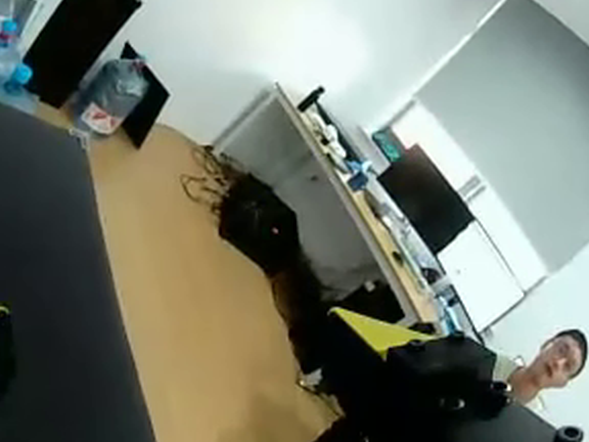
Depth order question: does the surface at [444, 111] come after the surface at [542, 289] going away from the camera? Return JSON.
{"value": true}
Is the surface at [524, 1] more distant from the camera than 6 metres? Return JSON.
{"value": false}
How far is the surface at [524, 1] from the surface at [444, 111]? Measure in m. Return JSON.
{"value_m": 1.07}
